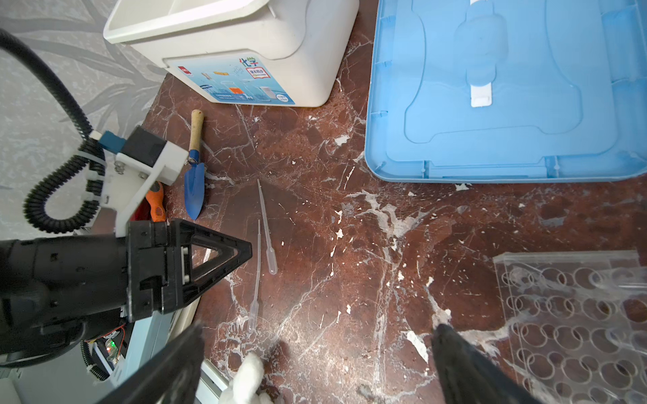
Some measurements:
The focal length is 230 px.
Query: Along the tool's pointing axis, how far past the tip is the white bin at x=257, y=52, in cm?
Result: ~24.7 cm
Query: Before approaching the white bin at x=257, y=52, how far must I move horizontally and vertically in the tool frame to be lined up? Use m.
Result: Left: 0.063 m / up: 0.115 m
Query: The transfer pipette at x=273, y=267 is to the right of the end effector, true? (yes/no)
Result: No
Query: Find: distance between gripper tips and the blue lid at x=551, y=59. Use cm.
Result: ~34.1 cm
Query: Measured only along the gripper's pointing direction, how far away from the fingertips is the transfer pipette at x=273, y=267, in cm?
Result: ~18.1 cm
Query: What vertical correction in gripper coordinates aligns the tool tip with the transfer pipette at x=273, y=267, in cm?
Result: Down: 12.6 cm
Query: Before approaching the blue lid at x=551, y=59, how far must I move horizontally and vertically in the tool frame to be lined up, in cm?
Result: Right: 24.8 cm / up: 10.6 cm
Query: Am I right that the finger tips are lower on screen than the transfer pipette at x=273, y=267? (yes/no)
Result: Yes
